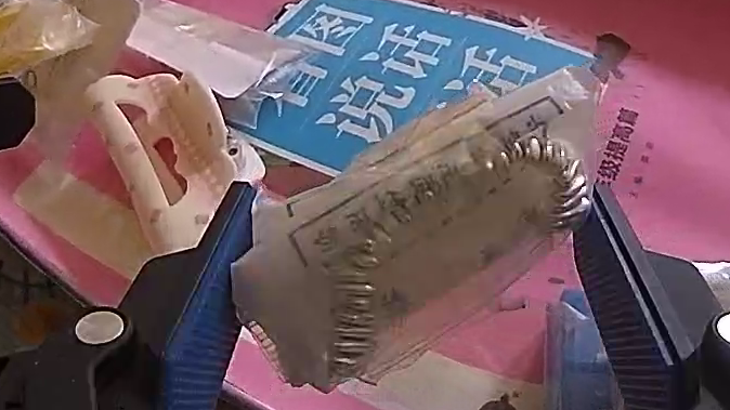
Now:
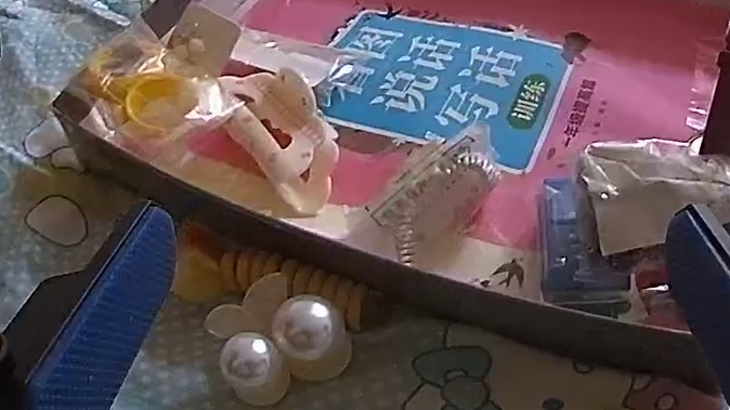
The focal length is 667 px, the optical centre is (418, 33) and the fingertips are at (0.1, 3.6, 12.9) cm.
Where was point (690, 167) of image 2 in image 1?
out of view
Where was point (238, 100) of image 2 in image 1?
[124, 113]
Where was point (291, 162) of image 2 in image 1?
[180, 227]
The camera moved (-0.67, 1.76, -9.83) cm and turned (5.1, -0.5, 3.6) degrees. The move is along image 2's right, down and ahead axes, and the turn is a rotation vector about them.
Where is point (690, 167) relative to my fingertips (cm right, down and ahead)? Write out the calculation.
Same point in image 1: out of view, so can't triangulate
Depth by eye ≈ 20.2 cm
Right of the camera ≈ 8.9 cm
Down from the camera ≈ 4.4 cm
Offset = (right, down, depth) - fingertips = (8.9, 4.4, 20.2) - (0.1, 3.6, 12.9) = (8.8, 0.8, 7.3) cm
Would closing now pinch that exact spot? no
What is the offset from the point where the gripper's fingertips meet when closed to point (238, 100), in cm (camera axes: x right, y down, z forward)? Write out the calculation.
Same point in image 1: (124, 113)
Lens distortion: too large to triangulate
Depth by eye ≈ 28.1 cm
Right of the camera ≈ -7.8 cm
Down from the camera ≈ 2.9 cm
Offset = (right, down, depth) - fingertips = (-7.8, 2.9, 28.1) - (0.1, 3.6, 12.9) = (-7.9, -0.7, 15.2) cm
Would closing now pinch that exact spot? no
